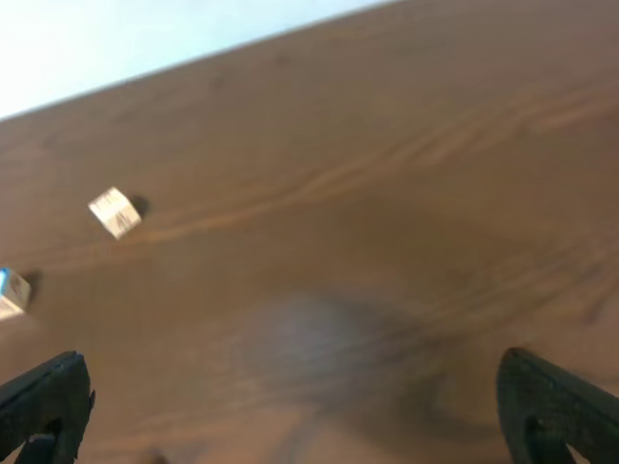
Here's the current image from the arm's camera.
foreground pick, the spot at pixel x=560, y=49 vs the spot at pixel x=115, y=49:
The spot at pixel x=560, y=49
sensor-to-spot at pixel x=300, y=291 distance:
32.6 centimeters
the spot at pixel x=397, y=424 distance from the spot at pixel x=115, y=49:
61.1 centimeters
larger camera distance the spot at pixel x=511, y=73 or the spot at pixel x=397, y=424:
The spot at pixel x=511, y=73
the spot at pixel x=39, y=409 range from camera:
7.7 centimeters
